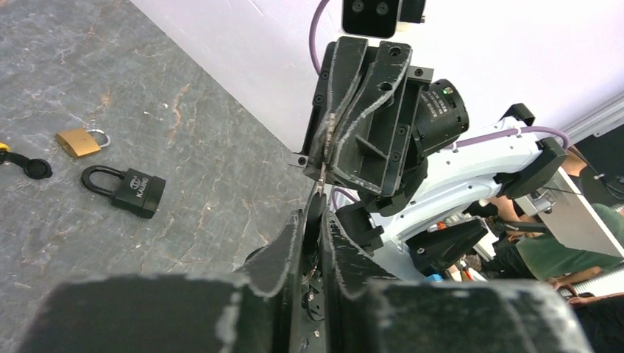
Ranked by vertical place in the image, with rank 1 nearest the top edge, which of the yellow padlock at (76, 141) or the black padlock at (135, 198) has the higher-numbered rank?
(A) the yellow padlock (B) the black padlock
(B) the black padlock
For someone standing in front of the camera and facing it, is the black padlock at (135, 198) to their left or right?
(A) right (B) left
(A) right
